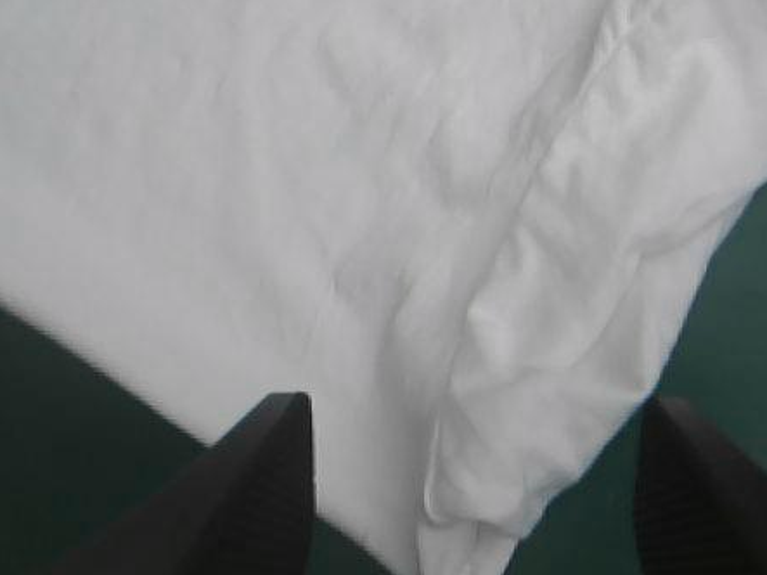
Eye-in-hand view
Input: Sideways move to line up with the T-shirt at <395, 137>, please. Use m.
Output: 0.025 to the left
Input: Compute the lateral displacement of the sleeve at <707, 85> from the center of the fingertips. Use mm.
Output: 70 to the right
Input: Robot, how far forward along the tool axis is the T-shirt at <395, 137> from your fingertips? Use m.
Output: 0.174
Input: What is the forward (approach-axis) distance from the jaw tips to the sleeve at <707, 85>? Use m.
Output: 0.151
